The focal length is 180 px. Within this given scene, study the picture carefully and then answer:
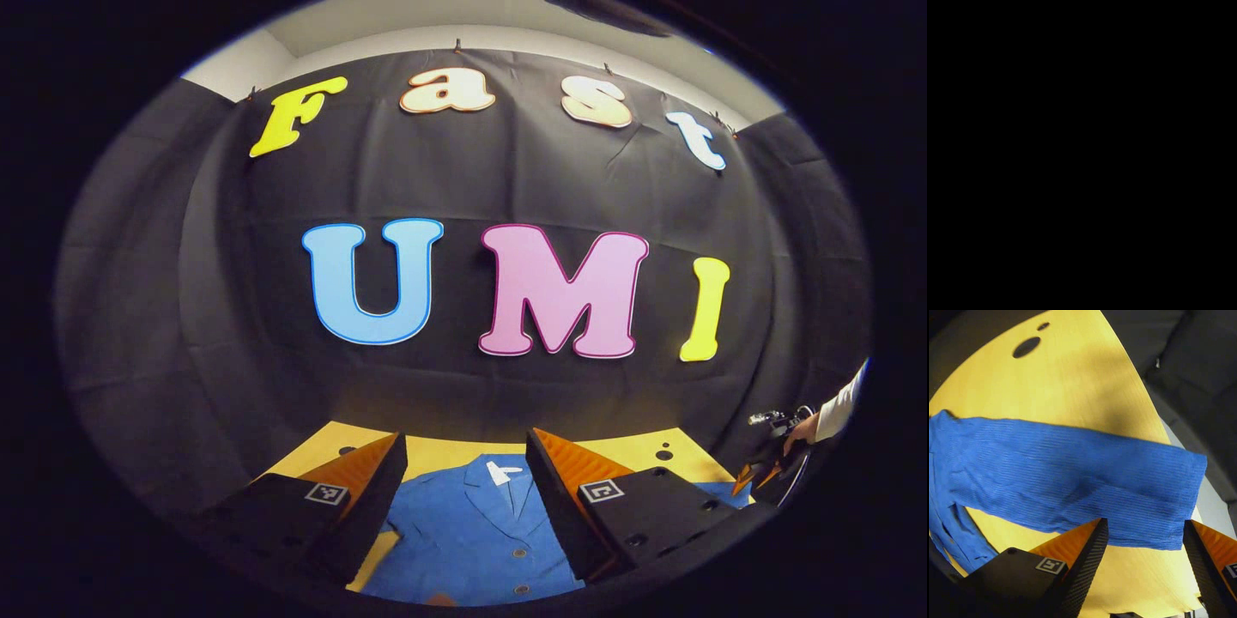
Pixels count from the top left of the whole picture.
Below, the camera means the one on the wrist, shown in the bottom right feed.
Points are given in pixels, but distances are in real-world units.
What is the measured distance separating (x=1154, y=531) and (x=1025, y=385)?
11.05 inches

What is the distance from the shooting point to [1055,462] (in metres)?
0.21

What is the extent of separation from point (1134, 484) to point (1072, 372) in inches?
7.23

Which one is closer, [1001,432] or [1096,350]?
[1096,350]

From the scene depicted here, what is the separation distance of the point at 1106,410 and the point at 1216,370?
445 mm

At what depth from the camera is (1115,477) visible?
19.1 cm

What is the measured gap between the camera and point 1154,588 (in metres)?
0.18

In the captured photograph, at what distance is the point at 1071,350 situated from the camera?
0.21m

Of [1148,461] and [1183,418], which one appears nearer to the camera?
[1148,461]

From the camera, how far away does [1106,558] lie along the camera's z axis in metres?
0.20

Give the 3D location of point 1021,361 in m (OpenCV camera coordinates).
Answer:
(-0.122, -0.186, 0.233)

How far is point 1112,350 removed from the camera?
0.19m

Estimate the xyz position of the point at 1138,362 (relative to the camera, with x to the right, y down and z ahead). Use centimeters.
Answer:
(18.4, -45.2, 54.4)

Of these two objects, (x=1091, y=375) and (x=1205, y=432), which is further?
(x=1205, y=432)

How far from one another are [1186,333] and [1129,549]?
24.96 inches

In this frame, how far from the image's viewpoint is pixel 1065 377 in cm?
20.9

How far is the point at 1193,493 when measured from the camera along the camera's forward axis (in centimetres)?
15.9
